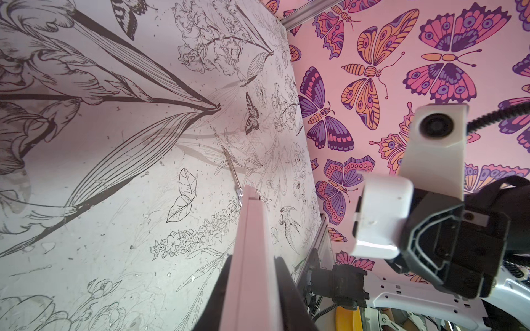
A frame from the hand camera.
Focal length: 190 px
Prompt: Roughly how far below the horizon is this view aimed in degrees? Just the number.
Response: 30

